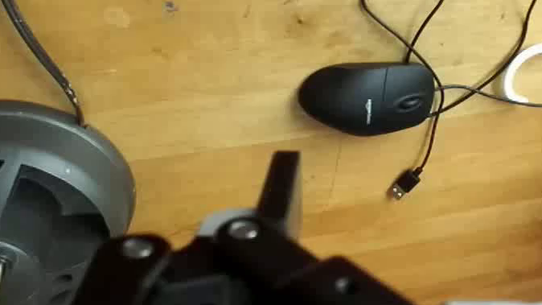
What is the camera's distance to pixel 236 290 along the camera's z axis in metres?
0.117

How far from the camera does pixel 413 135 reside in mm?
500

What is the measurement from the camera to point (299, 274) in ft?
0.315

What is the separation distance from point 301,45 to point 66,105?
7.03 inches

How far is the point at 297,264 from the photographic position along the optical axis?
102 mm

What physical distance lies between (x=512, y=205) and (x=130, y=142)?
14.16 inches

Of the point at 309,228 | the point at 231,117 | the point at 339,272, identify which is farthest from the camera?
the point at 309,228

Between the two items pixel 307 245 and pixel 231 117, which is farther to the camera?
pixel 307 245

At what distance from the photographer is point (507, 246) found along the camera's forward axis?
23.32 inches

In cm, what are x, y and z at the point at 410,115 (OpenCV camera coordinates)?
(10.9, -2.9, 45.2)

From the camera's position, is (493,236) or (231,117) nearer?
(231,117)

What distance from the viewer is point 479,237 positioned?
582mm

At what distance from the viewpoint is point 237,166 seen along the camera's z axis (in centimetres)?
50.2

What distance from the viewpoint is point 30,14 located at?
1.355 ft

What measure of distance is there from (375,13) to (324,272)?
36.4cm

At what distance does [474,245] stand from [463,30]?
24.3 cm

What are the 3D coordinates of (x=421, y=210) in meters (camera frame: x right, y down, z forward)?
(0.143, 0.055, 0.552)

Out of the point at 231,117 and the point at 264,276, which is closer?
the point at 264,276

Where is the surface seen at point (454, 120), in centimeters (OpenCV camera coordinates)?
(15.9, -2.7, 49.5)

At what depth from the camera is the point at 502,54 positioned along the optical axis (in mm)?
461

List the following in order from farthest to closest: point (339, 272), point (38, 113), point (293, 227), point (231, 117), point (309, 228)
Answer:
point (309, 228) > point (231, 117) > point (38, 113) > point (293, 227) > point (339, 272)

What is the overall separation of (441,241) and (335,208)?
0.122 metres
